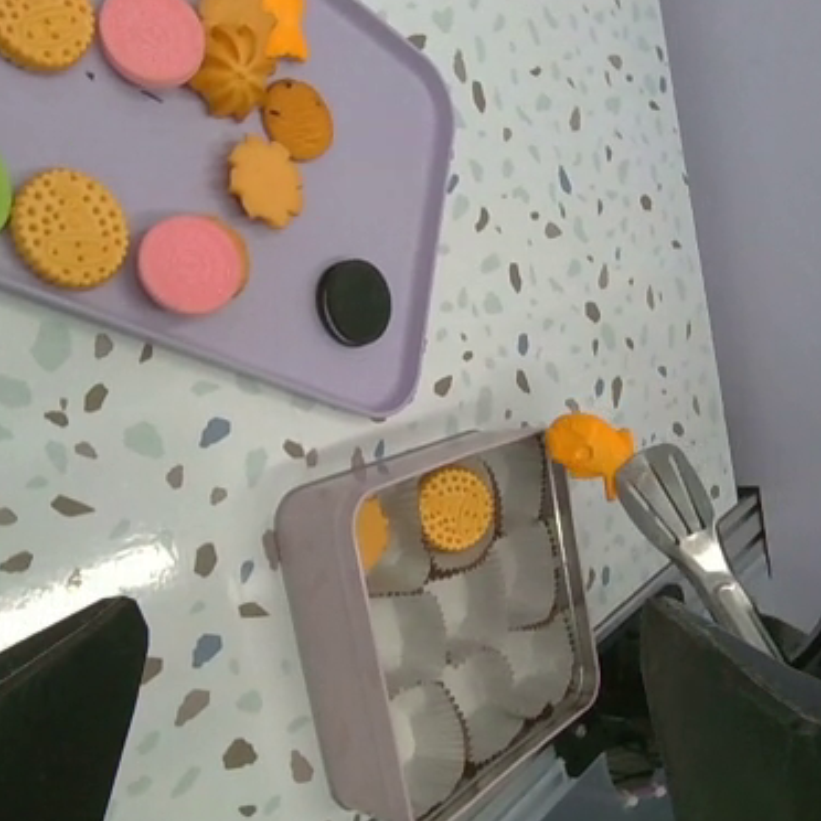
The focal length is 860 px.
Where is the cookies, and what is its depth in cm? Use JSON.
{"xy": [69, 228], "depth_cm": 34.7}
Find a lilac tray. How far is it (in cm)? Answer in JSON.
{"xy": [378, 210], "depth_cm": 48.8}
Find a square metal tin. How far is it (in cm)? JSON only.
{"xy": [321, 663], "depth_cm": 43.6}
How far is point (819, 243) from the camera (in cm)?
76.2
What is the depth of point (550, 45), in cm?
62.7
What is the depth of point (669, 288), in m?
0.758
